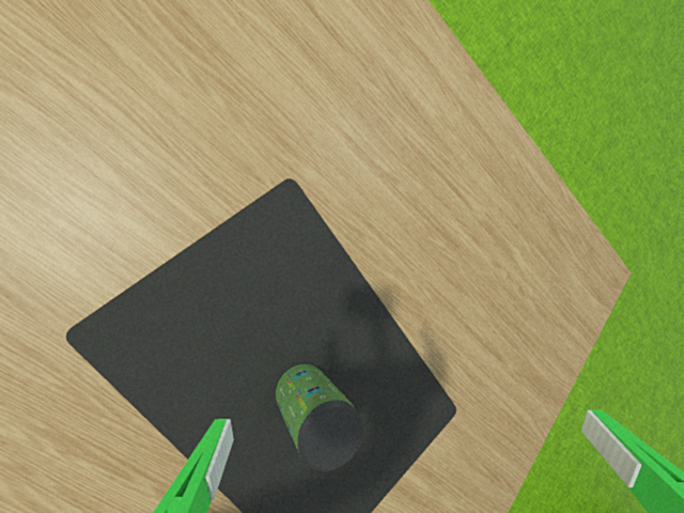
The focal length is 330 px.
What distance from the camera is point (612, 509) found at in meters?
1.899

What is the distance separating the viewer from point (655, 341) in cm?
204.2

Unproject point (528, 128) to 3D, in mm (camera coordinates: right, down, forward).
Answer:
(922, -632, 1643)

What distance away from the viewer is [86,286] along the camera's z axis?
0.344m

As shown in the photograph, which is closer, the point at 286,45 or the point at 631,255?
the point at 286,45

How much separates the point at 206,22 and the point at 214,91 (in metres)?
0.078

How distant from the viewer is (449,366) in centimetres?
51.3

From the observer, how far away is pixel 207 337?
0.385m

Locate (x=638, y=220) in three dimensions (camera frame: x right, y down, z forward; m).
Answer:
(1.760, -0.212, 1.972)

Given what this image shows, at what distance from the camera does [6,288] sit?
0.321 m

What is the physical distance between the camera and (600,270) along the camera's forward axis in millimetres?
642

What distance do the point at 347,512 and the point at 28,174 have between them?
0.546 meters

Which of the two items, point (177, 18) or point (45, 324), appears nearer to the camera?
point (45, 324)

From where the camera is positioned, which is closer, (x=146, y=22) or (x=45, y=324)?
(x=45, y=324)

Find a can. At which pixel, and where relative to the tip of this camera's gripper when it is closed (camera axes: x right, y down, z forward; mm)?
(319, 418), offset (-41, 100, 209)

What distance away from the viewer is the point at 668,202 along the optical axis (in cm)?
208.4

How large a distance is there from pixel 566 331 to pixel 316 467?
53.3cm

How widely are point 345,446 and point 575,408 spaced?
6.641 ft
